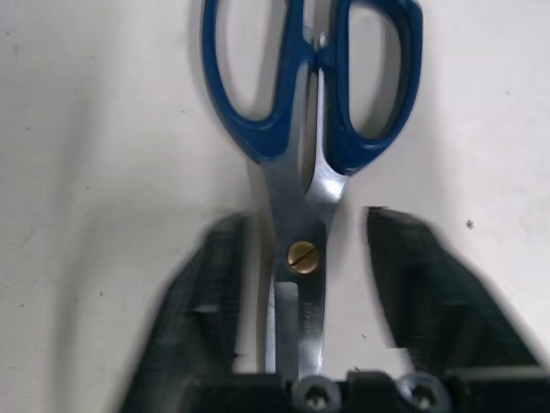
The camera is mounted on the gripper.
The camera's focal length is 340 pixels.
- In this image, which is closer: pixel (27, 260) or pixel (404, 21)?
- Pixel (27, 260)
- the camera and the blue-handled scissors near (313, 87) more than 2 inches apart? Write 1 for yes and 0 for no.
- 1
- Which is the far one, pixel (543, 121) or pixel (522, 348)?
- Pixel (543, 121)
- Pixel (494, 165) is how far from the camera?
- 5.2 inches
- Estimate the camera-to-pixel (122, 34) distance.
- 4.4 inches
